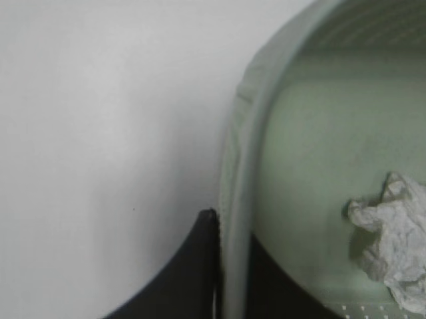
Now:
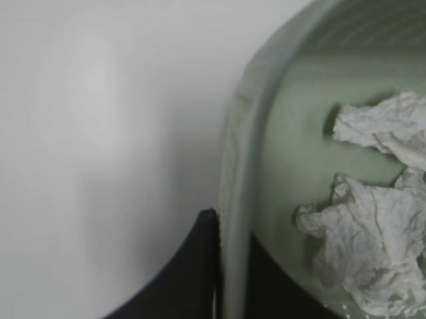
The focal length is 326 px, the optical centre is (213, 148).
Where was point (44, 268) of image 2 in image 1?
[184, 128]
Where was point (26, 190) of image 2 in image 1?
[175, 58]
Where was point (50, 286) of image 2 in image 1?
[187, 145]
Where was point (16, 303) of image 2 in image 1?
[158, 157]
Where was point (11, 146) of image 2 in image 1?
[168, 18]
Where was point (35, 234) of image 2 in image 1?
[179, 97]
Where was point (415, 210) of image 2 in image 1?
out of view
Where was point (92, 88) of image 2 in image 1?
out of view
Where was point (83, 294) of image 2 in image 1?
[211, 156]
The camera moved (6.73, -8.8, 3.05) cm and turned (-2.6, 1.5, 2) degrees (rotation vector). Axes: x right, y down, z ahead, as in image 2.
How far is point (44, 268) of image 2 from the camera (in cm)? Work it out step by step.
Match in image 1: (184, 128)
Lens distortion: small
Corrected for the turn = (184, 128) rotated by (2.6, -1.5, -2) degrees = (174, 114)
Parallax in y = 114 - 268 = -154 px
Pixels from centre = 114 - 148 = -34 px
Depth = (focal length * move down - pixels from centre * move ahead) / parallax = (326 * (-8.8) - (-34) * 3.05) / (-154) = (-2868.8 - (-103.7)) / (-154) = -2765.1 / (-154) = 18.0 cm
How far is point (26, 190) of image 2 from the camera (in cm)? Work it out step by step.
Match in image 1: (175, 58)
Lens distortion: small
Corrected for the turn = (175, 58) rotated by (2.6, -1.5, -2) degrees = (162, 43)
Parallax in y = 43 - 190 = -147 px
Pixels from centre = 43 - 148 = -105 px
Depth = (focal length * move down - pixels from centre * move ahead) / parallax = (326 * (-8.8) - (-105) * 3.05) / (-147) = (-2868.8 - (-320.25)) / (-147) = -2548.55 / (-147) = 17.3 cm
